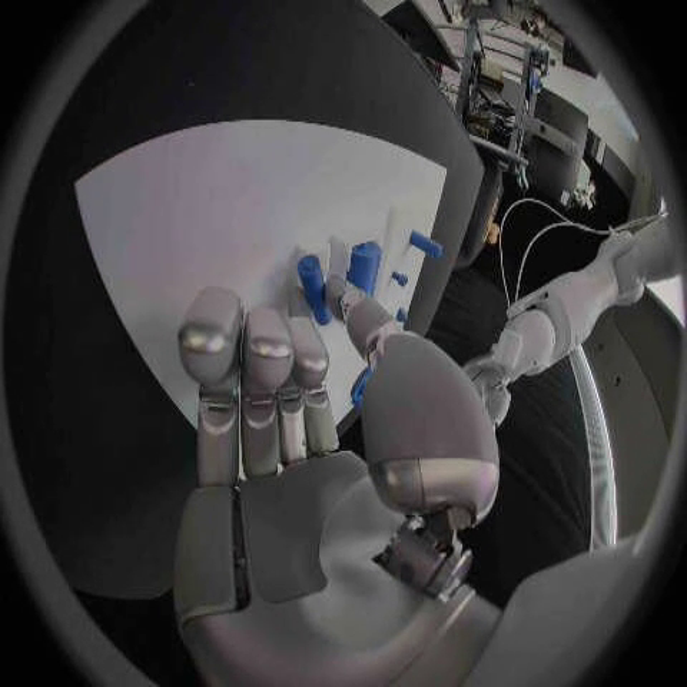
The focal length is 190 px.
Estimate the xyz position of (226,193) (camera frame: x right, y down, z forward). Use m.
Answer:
(-0.055, -0.059, 0.076)

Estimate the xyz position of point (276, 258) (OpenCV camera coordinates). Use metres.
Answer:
(-0.039, -0.043, 0.116)

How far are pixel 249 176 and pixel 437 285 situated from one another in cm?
57.9

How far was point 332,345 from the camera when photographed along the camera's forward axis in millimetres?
217

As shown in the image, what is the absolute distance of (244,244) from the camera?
0.315ft

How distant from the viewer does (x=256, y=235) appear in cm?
9.9

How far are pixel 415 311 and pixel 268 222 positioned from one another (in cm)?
42.7

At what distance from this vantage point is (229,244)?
3.54 inches

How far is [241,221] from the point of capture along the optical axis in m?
0.089

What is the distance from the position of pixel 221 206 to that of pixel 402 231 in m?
0.197

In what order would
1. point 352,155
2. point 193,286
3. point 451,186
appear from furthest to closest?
point 451,186 → point 352,155 → point 193,286

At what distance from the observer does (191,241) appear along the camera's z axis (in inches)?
2.90

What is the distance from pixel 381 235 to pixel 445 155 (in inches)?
7.11

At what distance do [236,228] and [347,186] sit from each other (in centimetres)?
8.4

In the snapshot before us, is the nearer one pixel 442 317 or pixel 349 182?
pixel 349 182

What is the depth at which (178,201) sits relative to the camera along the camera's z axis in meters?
0.061

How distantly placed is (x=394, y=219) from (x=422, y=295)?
0.296m

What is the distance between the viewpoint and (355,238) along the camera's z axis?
6.28 inches

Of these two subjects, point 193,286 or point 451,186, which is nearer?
point 193,286

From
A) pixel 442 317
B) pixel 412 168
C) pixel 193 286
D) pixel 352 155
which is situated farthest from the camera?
pixel 442 317

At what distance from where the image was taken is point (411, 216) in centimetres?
21.0

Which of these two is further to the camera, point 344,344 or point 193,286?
point 344,344

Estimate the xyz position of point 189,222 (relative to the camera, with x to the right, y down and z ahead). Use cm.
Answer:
(-7.0, -4.6, 6.9)
